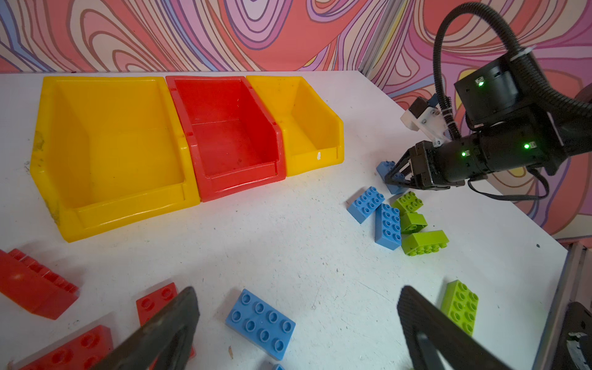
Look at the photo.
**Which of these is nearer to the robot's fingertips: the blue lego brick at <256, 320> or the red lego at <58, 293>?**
the blue lego brick

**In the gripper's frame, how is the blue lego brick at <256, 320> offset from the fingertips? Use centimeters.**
left 4.0 centimetres, down 11.8 centimetres and forward 6.5 centimetres

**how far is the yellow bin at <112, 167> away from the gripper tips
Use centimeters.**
31.3 centimetres

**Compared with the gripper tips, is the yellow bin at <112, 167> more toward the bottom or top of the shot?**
top

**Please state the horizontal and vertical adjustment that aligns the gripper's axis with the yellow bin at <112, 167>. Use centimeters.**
left 24.4 centimetres and down 2.0 centimetres

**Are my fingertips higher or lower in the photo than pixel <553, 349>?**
higher

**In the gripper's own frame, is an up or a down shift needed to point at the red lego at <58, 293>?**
down

